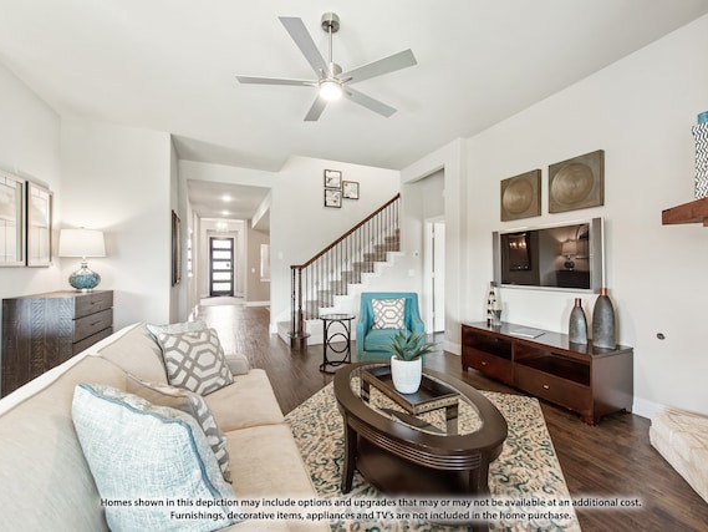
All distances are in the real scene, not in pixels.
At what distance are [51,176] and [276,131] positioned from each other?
2461 millimetres

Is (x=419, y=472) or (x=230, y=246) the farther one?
(x=230, y=246)

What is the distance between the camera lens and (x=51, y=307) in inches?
122

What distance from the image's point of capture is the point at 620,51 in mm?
2557

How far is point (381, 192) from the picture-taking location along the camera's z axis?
7055 mm

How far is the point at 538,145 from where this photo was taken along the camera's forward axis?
3.39 meters

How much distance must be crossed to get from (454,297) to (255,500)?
371 centimetres

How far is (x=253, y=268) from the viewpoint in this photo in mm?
10583

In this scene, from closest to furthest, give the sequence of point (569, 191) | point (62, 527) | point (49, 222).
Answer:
point (62, 527), point (569, 191), point (49, 222)

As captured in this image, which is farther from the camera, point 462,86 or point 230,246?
point 230,246

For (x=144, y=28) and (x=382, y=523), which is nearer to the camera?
(x=382, y=523)

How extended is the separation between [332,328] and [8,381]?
139 inches

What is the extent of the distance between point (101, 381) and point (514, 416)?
8.76 ft

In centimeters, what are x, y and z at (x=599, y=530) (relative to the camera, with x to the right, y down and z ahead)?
(115, 123, 148)

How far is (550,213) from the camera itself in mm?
3256

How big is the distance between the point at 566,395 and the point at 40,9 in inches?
185

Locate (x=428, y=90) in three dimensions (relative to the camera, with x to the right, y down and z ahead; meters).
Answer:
(0.73, -1.70, 3.16)

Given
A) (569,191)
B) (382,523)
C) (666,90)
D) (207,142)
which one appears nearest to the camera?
(382,523)

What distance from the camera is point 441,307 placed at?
587cm

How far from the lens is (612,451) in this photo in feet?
6.79

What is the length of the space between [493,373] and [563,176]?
6.76 feet

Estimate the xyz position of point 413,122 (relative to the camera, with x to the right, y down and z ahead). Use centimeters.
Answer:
(72, -169, 388)

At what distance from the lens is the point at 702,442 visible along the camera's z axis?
175 centimetres
